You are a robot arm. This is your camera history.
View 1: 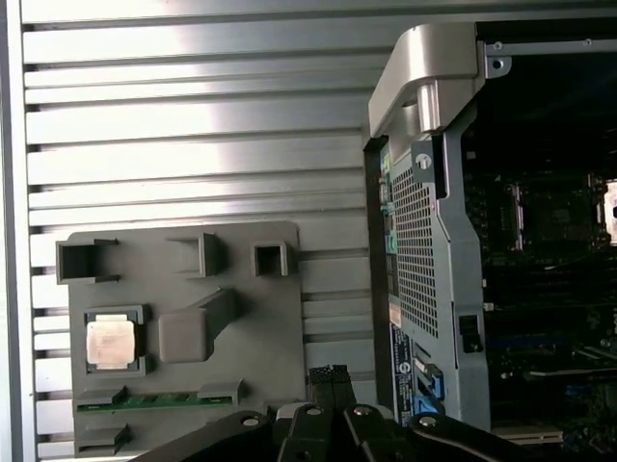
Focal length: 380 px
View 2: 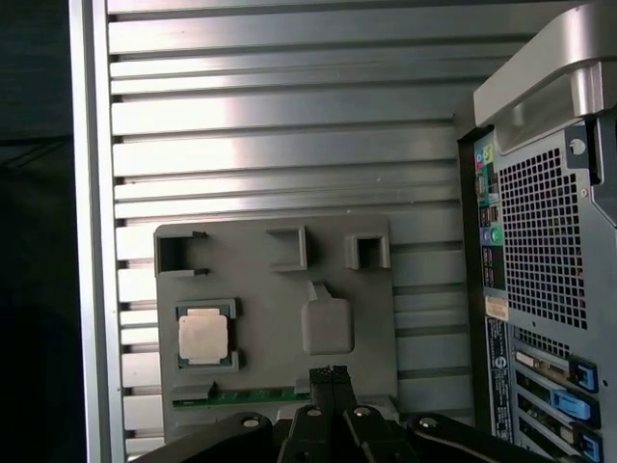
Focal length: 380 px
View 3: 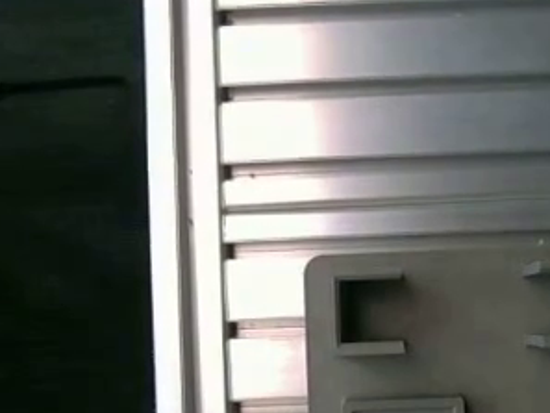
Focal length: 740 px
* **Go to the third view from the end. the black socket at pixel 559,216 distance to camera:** 35.1 centimeters
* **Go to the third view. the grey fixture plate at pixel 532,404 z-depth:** 33.9 centimeters
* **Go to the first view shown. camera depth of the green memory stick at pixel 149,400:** 34.1 centimeters
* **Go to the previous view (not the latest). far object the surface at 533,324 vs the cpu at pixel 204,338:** the cpu at pixel 204,338
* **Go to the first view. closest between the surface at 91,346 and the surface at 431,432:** the surface at 431,432
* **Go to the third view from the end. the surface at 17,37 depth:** 37.2 centimeters
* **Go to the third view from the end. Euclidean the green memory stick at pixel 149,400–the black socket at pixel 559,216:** 41.2 centimeters
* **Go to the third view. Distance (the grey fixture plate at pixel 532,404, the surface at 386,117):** 16.1 centimeters
